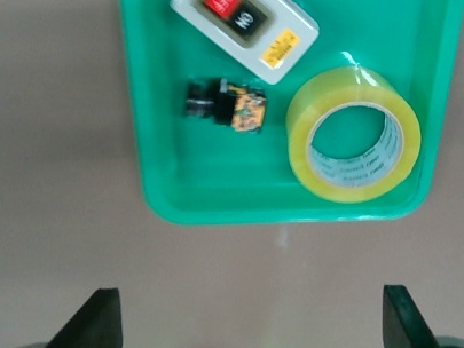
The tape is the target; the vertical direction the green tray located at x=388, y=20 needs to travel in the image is down.
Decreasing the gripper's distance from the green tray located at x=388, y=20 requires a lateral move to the right.
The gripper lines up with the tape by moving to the right.
